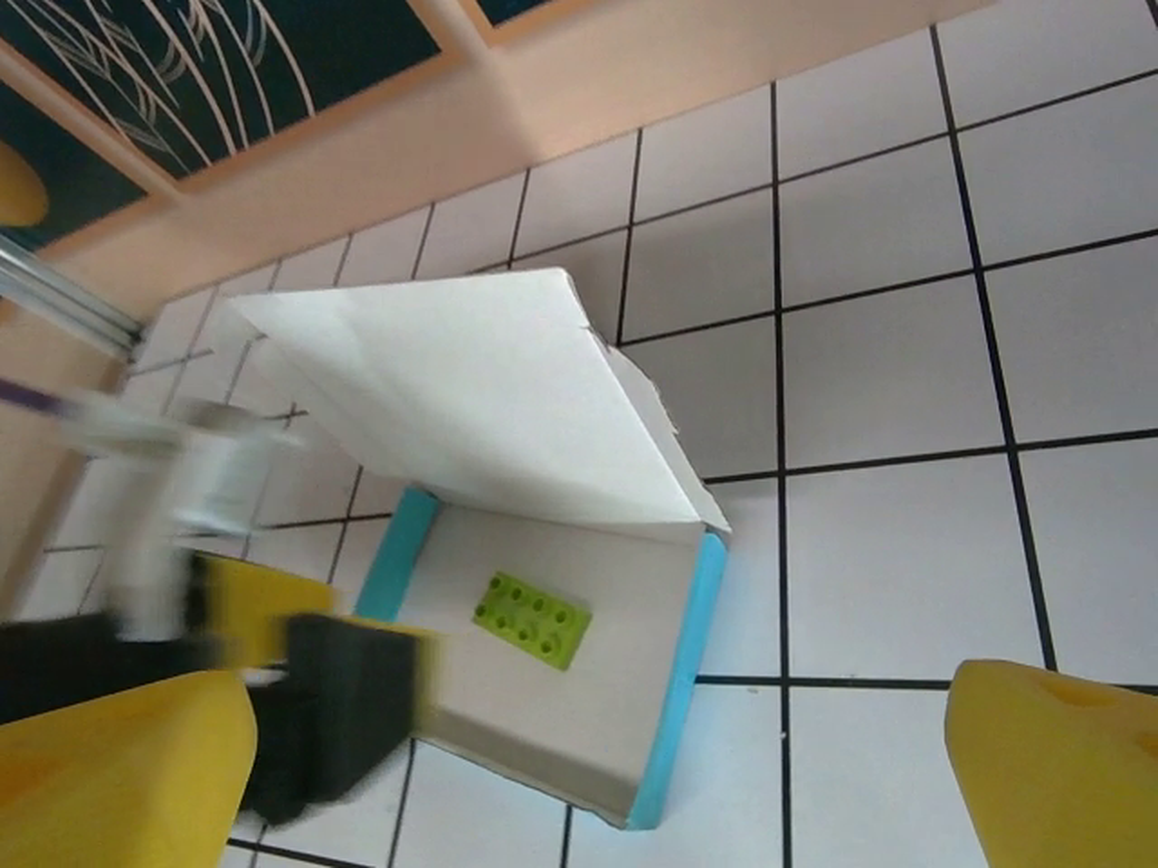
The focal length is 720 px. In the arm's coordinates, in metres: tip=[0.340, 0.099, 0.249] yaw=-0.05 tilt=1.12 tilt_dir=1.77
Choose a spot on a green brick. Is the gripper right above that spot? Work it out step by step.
Green brick: pixel (545, 624)
Where the gripper would land: (882, 845)
Gap right in the picture ~ -0.140 m
Gap up in the picture ~ 0.106 m
Picture right, in the arm's axes = (cos(yaw), sin(yaw)) = (cos(-0.05), sin(-0.05)) = (0.999, -0.050)
Picture up, in the arm's axes = (-sin(yaw), cos(yaw)) = (0.050, 0.999)
Move = gap right * picture right + gap up * picture up = -0.140 * (0.999, -0.050) + 0.106 * (0.050, 0.999) = (-0.135, 0.113) m
Goal = tip + move = (0.340, 0.099) + (-0.135, 0.113) = (0.205, 0.212) m
Distance to move = sqrt((-0.135)**2 + 0.113**2) = 0.176 m
Lined up (within 0.02 m)? 0.176 >= 0.02, so no
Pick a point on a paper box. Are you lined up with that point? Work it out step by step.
Paper box: pixel (476, 389)
Where the gripper would land: (882, 845)
Gap right in the picture ~ -0.107 m
Gap up in the picture ~ 0.167 m
Picture right, in the arm's axes = (cos(yaw), sin(yaw)) = (cos(-0.05), sin(-0.05)) = (0.999, -0.050)
Picture up, in the arm's axes = (-sin(yaw), cos(yaw)) = (0.050, 0.999)
Move = gap right * picture right + gap up * picture up = -0.107 * (0.999, -0.050) + 0.167 * (0.050, 0.999) = (-0.099, 0.172) m
Goal = tip + move = (0.340, 0.099) + (-0.099, 0.172) = (0.241, 0.271) m
Distance to move = sqrt((-0.099)**2 + 0.172**2) = 0.198 m
Lined up (within 0.02 m)? 0.198 >= 0.02, so no
